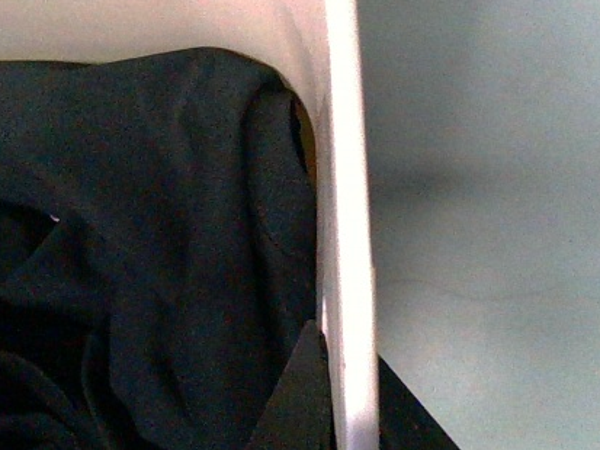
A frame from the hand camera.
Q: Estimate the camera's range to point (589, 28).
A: 30.8 cm.
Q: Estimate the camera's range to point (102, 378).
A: 20.9 cm.
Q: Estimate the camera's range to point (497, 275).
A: 31.3 cm.
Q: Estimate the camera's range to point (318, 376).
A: 8.3 cm.
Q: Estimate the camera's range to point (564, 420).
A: 31.2 cm.
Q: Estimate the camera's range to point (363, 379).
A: 7.1 cm.
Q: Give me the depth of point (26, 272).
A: 21.6 cm.
